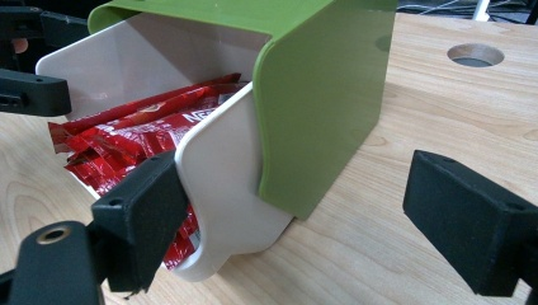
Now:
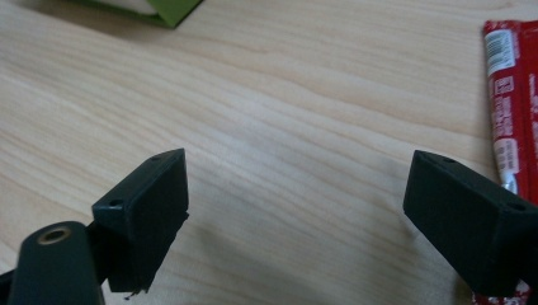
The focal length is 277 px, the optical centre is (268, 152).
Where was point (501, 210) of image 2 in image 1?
on the gripper
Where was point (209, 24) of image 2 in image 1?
[337, 219]
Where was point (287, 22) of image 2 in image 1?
[418, 231]
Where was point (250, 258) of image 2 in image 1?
out of view
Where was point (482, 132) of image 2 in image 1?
out of view
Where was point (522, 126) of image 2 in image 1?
out of view
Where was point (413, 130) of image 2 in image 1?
out of view
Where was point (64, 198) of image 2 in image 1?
out of view
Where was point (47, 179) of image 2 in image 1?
out of view
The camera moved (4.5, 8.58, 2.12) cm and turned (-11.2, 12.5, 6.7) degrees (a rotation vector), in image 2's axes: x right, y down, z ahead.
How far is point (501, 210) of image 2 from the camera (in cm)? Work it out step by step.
Same point in image 1: it moves with the camera, so can't triangulate
Estimated depth ≈ 6.1 cm
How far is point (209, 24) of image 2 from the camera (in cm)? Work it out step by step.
Same point in image 1: (337, 219)
Lens distortion: small
Corrected for the turn = (337, 219) rotated by (11.2, -12.5, -6.7) degrees = (278, 158)
Disparity in y = 158 - 24 = 134 px
Pixels from centre = 158 - 152 = 6 px
Depth = (focal length × move down - pixels from centre × move ahead) / disparity = (277 × 8.58 - 6 × 2.12) / 134 = (2376.66 - 12.72) / 134 = 2363.94 / 134 = 17.6 cm
